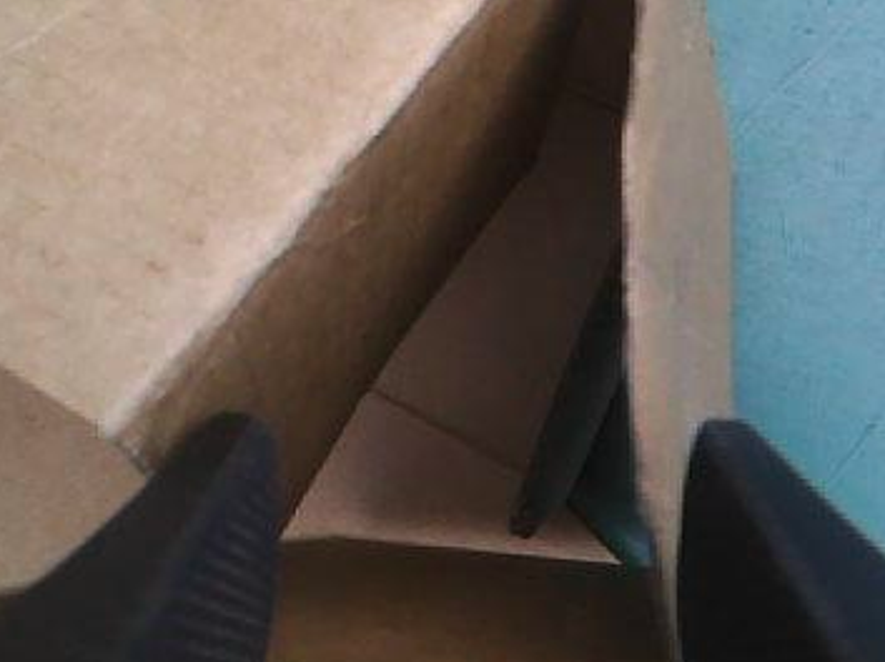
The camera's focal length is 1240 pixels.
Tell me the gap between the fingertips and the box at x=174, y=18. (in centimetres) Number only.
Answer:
5.9
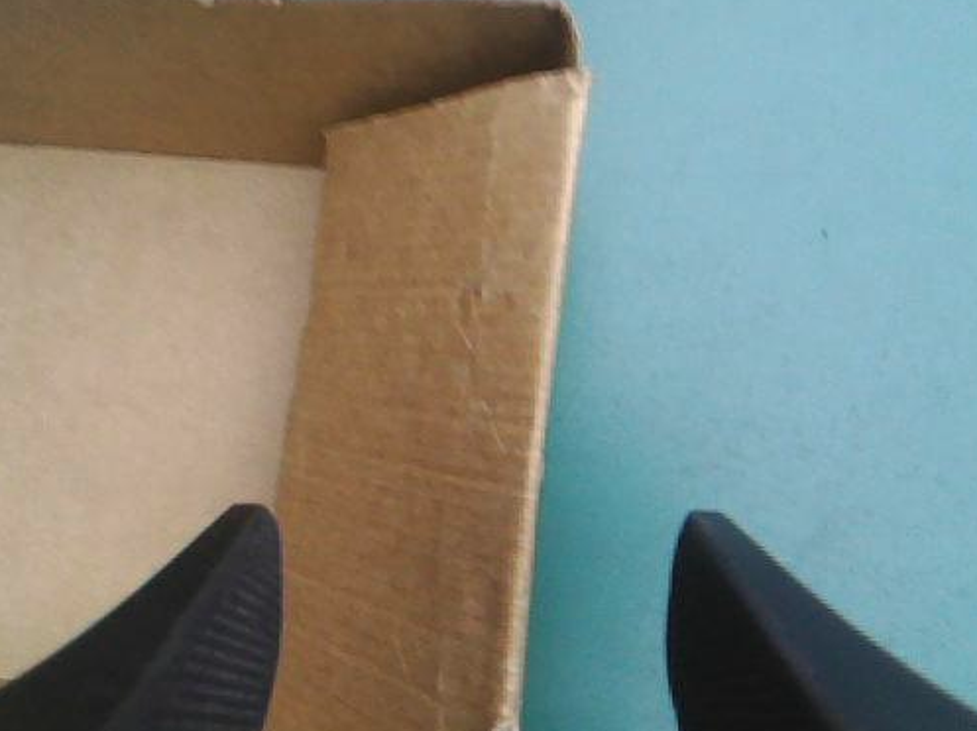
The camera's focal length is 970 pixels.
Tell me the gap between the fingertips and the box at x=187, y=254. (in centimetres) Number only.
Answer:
22.4
